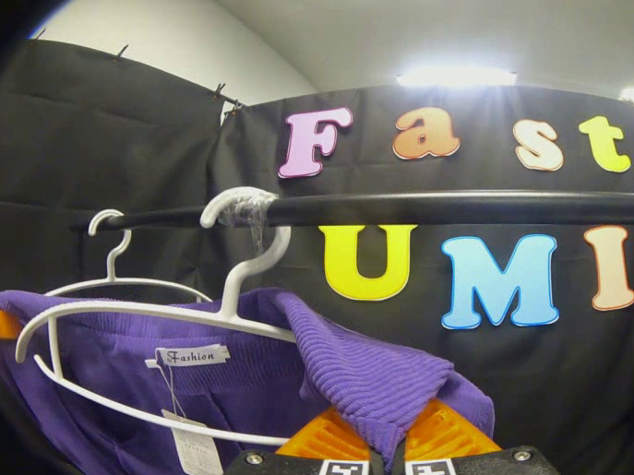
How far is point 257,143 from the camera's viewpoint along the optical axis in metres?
1.248

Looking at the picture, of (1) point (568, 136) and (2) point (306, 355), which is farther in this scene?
(1) point (568, 136)

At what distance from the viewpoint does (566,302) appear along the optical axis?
64.6 cm

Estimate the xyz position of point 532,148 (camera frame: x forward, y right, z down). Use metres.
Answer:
(0.807, 0.752, -0.384)

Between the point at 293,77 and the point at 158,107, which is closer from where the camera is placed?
the point at 158,107

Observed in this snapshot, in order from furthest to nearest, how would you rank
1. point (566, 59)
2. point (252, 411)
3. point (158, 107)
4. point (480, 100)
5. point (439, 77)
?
1. point (439, 77)
2. point (566, 59)
3. point (158, 107)
4. point (480, 100)
5. point (252, 411)

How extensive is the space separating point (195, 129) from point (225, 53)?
0.971m

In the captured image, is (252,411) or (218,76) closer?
(252,411)

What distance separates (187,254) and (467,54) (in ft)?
9.741

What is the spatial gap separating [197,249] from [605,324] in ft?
5.112

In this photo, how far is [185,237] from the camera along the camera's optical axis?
114.9cm

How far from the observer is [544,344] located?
64.6 centimetres

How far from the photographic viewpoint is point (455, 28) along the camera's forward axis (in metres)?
1.744

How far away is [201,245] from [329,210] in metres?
1.111

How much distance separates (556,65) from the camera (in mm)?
1726

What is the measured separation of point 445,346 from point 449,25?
2730 millimetres

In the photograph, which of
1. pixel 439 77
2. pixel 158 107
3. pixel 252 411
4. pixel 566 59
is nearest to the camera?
pixel 252 411

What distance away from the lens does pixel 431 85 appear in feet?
3.357

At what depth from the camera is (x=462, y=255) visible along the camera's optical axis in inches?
32.68

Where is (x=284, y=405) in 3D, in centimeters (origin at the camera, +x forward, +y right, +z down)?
(18.3, -3.1, 13.6)

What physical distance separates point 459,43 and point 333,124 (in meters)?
2.069

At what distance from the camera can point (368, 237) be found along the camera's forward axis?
3.237ft

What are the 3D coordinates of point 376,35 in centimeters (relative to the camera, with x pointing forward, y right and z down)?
(205.9, 39.0, -208.4)
